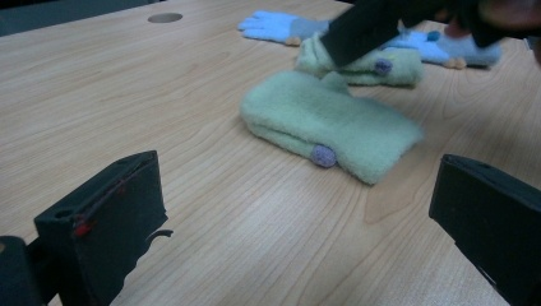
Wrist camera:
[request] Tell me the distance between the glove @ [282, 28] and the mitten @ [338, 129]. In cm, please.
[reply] 21.7
